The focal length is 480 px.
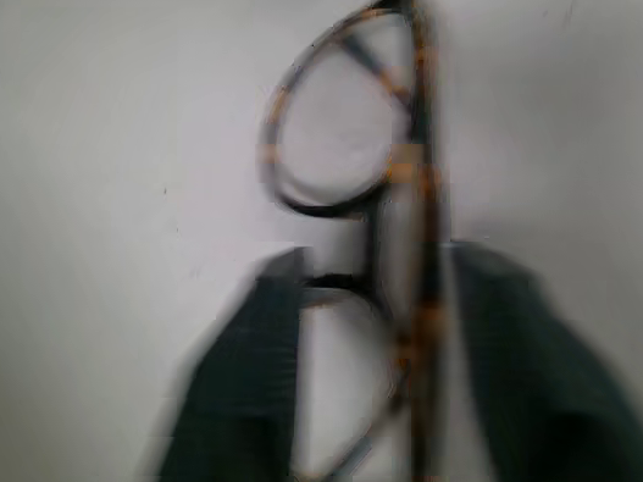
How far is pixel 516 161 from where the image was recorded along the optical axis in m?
0.119

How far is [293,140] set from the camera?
136mm

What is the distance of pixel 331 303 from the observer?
0.396 ft

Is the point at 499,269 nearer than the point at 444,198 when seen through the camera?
Yes

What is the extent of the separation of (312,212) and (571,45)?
3.20 inches

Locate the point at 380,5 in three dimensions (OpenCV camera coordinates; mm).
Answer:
(17, -68, 136)

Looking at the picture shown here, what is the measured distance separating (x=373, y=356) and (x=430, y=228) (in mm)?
34

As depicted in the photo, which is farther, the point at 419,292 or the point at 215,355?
the point at 419,292

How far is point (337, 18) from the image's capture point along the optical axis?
13.9cm

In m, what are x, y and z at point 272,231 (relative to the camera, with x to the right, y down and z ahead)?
(-0.013, -0.003, 0.131)

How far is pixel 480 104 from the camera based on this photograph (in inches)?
4.90

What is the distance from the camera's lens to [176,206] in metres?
0.140

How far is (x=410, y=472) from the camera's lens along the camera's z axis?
10.1 cm

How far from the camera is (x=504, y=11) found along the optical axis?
0.128 m

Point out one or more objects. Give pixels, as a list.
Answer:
- glasses (362, 210)

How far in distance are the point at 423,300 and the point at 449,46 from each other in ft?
0.234

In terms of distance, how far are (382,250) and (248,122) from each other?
5.6 centimetres

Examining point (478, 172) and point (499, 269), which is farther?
point (478, 172)
